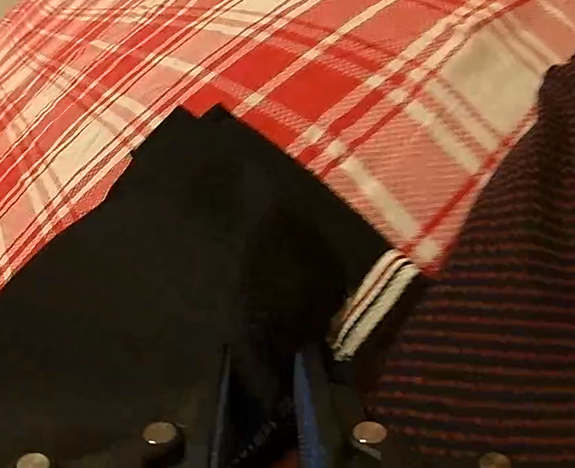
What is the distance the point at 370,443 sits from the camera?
0.07 meters

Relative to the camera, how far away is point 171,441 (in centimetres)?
6.9

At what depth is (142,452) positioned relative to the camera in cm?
6.5

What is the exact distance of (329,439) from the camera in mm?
74
